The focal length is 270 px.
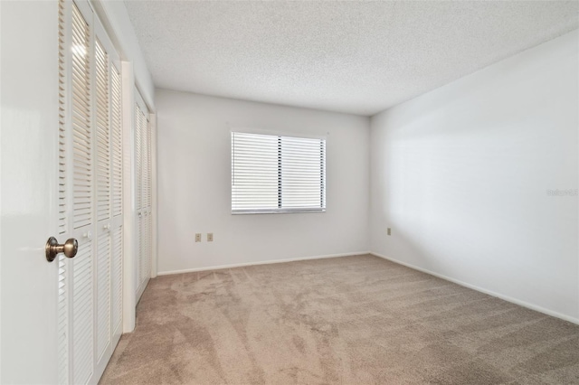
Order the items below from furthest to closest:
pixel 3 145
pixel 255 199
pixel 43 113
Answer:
pixel 255 199 → pixel 43 113 → pixel 3 145

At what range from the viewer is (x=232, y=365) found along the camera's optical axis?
165cm

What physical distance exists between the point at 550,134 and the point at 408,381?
2418mm

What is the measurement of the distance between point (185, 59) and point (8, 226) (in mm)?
2641

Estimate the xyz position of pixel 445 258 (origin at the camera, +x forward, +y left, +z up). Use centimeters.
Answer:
(331, -193, -82)

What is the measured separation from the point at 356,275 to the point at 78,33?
11.1ft

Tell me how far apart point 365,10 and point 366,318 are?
7.97ft

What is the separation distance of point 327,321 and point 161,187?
101 inches

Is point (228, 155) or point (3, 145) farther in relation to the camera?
point (228, 155)

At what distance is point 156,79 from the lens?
3186 mm

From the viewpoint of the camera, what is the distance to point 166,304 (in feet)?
8.31

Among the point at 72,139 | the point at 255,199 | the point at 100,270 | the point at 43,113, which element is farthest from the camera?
the point at 255,199

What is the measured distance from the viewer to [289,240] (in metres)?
4.08

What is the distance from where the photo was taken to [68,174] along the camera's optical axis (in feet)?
3.57

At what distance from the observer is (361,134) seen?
181 inches

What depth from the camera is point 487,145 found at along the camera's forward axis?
2.84 metres

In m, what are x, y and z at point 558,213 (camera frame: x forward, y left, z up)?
(2.31, -2.32, -0.18)

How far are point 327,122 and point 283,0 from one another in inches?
101

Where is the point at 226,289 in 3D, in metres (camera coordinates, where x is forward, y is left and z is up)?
(2.91, 0.68, -1.06)

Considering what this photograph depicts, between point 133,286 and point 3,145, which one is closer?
point 3,145

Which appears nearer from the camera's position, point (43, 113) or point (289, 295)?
point (43, 113)

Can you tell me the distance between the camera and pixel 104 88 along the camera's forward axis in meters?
1.58

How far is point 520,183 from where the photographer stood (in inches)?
101
